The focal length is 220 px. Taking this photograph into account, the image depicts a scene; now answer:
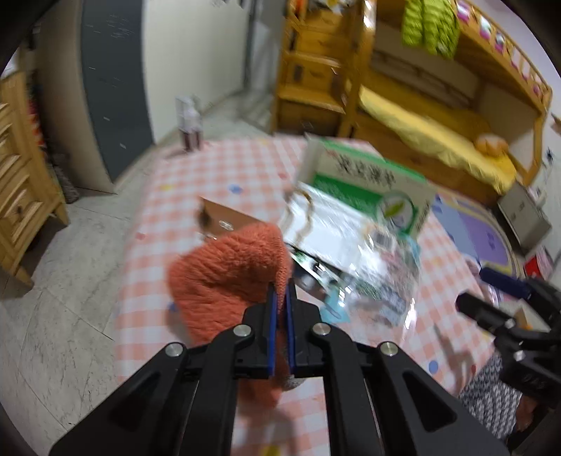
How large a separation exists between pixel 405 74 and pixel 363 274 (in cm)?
281.2

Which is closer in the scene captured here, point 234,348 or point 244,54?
point 234,348

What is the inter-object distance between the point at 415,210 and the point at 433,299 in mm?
109

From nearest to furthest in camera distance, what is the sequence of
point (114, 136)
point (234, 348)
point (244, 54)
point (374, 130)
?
point (234, 348), point (114, 136), point (374, 130), point (244, 54)

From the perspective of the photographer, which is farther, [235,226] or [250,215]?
[250,215]

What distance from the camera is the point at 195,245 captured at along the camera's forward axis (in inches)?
8.28

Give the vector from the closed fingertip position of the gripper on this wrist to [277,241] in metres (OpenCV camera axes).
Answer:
(-0.001, -0.032, -0.009)

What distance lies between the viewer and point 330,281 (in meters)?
0.180

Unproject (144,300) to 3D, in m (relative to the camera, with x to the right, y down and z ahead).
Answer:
(-0.125, 0.058, 0.166)

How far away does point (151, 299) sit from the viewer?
0.549ft

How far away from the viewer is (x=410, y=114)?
3.618 feet

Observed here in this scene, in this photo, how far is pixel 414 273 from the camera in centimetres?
20.9

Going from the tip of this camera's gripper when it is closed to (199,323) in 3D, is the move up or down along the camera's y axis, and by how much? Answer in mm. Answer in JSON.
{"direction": "down", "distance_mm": 18}

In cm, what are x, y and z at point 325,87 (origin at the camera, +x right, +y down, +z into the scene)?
(33.0, -107.4, 125.3)

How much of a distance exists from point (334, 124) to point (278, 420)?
1.485m

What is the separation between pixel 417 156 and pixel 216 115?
154.9 centimetres

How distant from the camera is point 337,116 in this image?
47.10 inches

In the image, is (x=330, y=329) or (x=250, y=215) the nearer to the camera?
(x=330, y=329)

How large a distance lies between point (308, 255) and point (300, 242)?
0.015 meters

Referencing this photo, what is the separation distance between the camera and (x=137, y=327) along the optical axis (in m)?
0.149

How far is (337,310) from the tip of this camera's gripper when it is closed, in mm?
62

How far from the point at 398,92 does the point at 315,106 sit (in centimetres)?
121.5

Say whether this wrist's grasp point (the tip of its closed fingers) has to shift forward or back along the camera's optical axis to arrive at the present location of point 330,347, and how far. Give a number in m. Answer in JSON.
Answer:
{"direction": "back", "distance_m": 0.067}

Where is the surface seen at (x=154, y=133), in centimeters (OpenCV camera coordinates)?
(-71.1, -58.9, 97.0)

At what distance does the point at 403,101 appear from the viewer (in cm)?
158.5

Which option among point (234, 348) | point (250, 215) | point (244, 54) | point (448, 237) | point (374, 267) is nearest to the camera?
point (234, 348)

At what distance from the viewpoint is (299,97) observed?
114.4cm
